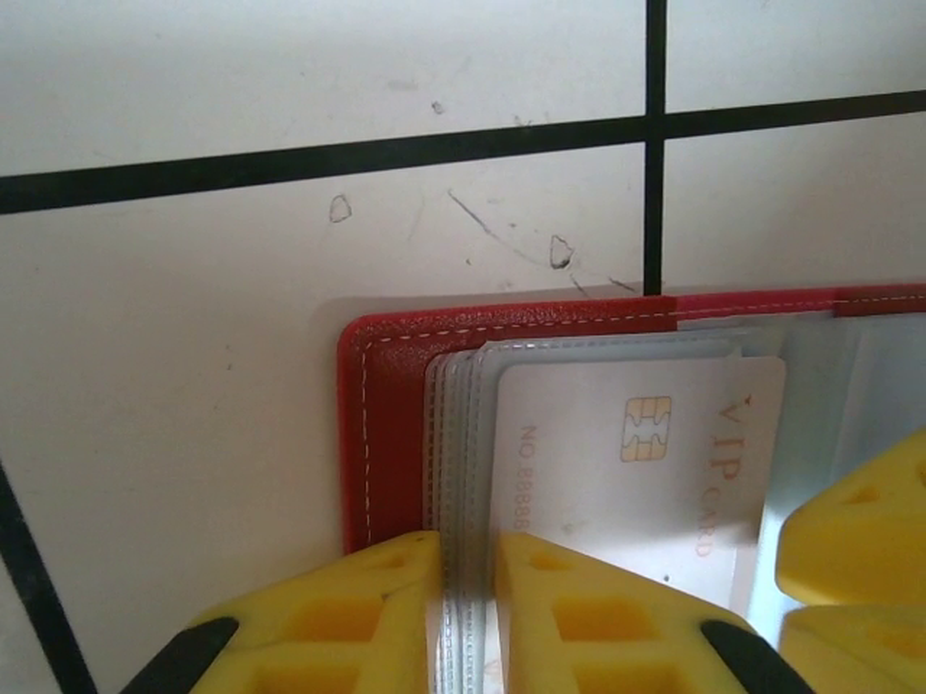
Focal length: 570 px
For the TCP to aim directly at the red card holder at <387, 350>, the required in-plane correction is 0.012 metres left and 0.035 metres up.
Ignoring sideways offset, the red card holder at <387, 350> is ahead of the fingertips along the gripper's pointing direction by 0.005 metres.
